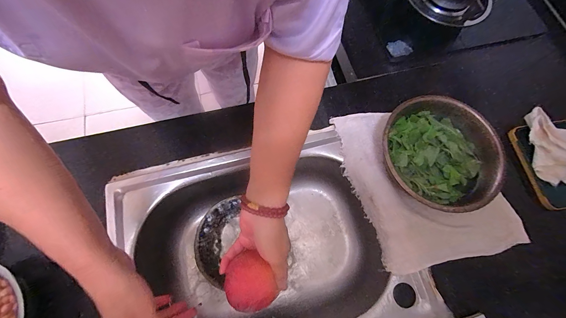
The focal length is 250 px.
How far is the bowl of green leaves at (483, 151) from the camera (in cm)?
48.1
